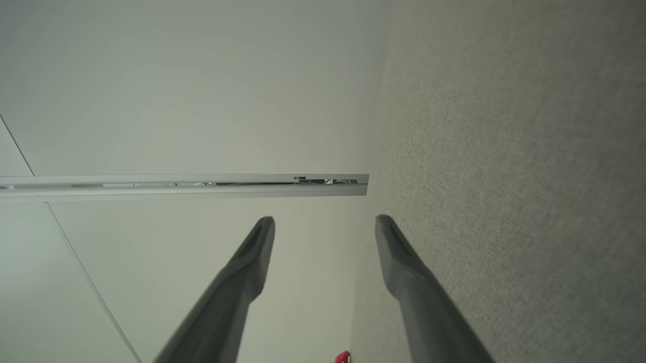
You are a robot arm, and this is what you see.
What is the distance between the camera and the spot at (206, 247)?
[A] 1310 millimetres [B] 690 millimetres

B

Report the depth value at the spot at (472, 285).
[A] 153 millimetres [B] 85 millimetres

A

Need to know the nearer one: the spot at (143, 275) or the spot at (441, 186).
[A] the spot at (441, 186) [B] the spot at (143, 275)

A

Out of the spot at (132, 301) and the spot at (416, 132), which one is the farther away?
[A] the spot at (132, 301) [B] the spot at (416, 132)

A

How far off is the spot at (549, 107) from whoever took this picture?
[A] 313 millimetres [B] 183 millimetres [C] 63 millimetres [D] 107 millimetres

D

